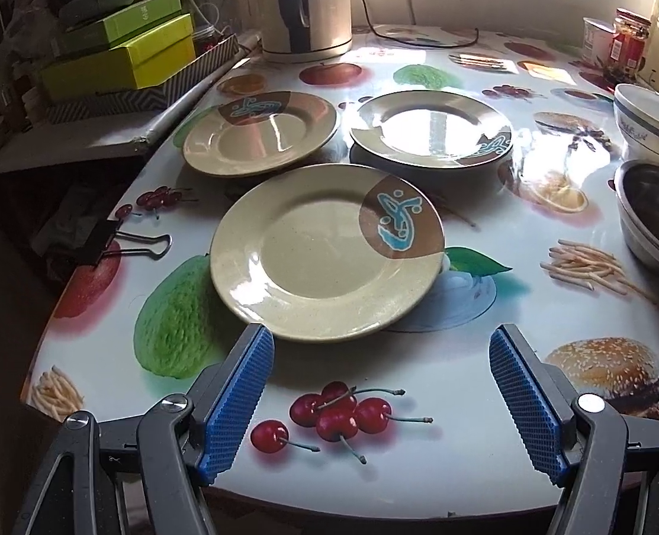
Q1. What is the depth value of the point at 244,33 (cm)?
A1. I'd say 64.9 cm.

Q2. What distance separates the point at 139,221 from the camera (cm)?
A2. About 27.6 cm from the camera.

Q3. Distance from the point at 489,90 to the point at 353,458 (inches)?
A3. That's roughly 16.3 in.

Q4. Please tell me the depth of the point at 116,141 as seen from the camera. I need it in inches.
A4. It's about 15.1 in away.

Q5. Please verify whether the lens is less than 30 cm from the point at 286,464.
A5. Yes.

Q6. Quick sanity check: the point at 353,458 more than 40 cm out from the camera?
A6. No.

